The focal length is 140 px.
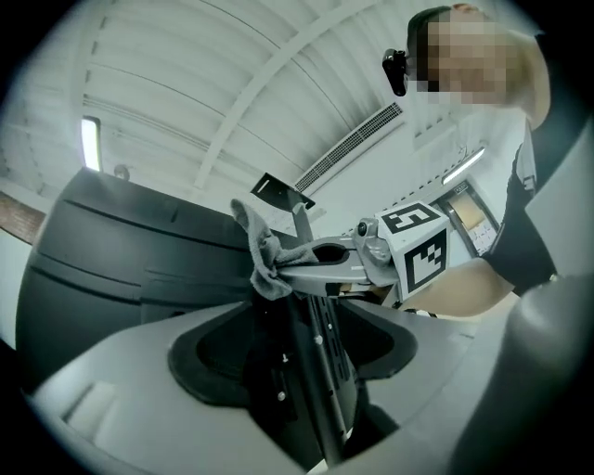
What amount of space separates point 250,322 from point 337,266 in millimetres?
101

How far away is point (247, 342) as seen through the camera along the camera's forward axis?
79 mm

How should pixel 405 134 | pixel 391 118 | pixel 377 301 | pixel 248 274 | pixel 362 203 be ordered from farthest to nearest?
pixel 362 203
pixel 405 134
pixel 391 118
pixel 248 274
pixel 377 301

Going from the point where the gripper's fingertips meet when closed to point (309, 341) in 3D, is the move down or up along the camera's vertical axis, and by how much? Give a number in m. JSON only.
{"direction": "down", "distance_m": 0.111}

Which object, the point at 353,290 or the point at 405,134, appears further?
the point at 405,134

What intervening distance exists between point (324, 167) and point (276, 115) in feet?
2.320

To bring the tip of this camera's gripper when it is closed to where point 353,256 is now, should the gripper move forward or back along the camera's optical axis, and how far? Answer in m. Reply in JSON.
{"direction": "forward", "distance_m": 0.048}

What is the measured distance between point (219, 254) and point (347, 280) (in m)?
0.276

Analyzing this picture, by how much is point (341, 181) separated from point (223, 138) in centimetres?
134.4

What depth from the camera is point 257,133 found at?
3.859 ft

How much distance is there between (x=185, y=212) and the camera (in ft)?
0.946

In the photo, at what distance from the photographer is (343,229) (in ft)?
11.774

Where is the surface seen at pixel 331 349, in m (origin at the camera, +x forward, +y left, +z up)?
(0.251, -0.077, -0.252)

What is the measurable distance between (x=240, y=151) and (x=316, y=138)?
0.826 meters

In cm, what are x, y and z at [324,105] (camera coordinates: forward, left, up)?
(104.2, -26.8, 124.0)

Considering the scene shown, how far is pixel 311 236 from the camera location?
425 millimetres

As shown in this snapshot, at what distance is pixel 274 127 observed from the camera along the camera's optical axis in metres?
1.167

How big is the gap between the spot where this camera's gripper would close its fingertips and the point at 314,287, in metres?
0.037

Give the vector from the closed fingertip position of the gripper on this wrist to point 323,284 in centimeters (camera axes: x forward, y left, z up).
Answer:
(3.0, -2.0, 0.1)

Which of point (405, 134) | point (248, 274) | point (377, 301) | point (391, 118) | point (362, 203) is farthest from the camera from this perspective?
point (362, 203)

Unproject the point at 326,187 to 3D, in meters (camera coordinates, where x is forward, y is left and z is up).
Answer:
(1.644, -0.365, 0.573)

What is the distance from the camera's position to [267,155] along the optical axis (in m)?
1.425

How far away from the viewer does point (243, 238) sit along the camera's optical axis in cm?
37.1

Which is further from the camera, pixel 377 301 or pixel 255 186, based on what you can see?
pixel 255 186

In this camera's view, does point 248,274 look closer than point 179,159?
Yes

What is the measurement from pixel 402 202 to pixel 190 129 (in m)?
4.072

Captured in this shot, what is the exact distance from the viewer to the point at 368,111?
1.122 meters
